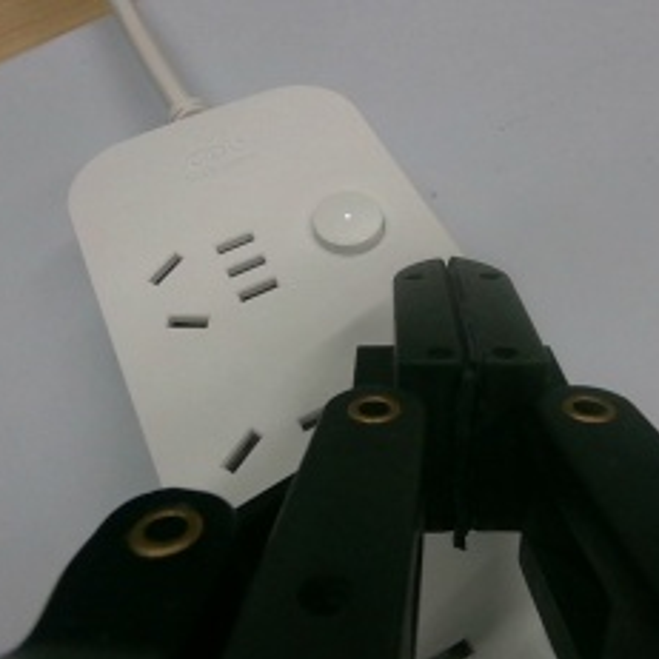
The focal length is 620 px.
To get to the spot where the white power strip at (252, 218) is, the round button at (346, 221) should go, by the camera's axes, 19 millimeters to the left, 1 millimeter up and 3 millimeters forward.
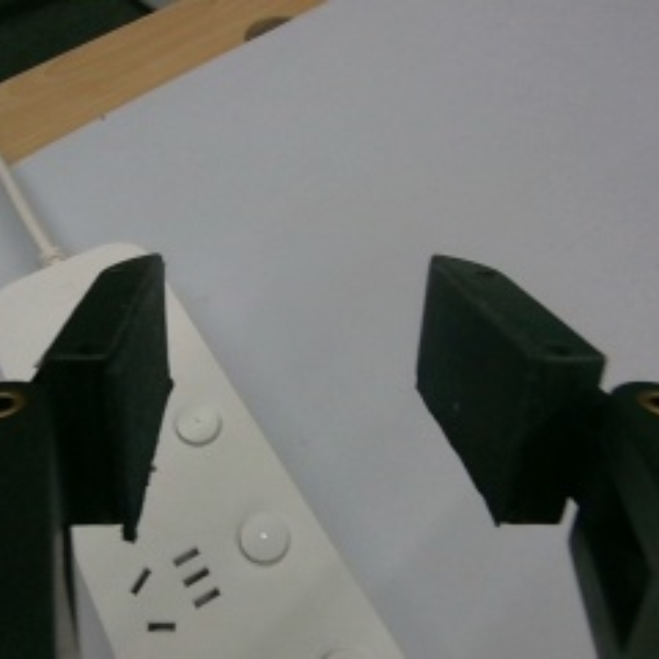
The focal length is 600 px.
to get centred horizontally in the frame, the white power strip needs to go right.
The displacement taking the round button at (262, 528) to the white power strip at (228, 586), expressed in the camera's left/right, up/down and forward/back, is 9 millimeters to the left, 14 millimeters down and 7 millimeters back.
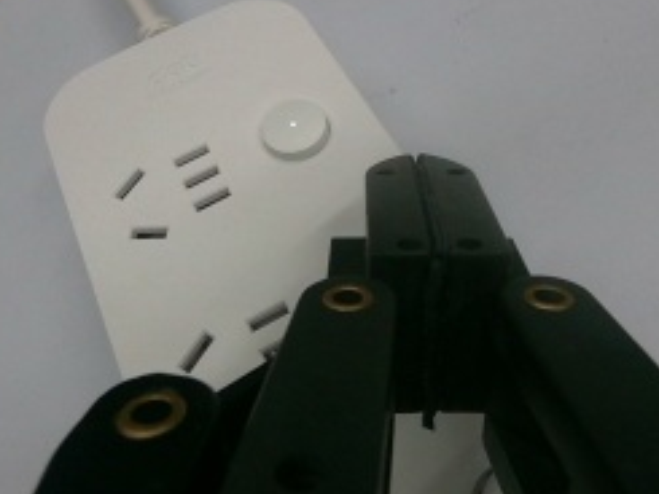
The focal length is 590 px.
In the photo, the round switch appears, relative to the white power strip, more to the right.
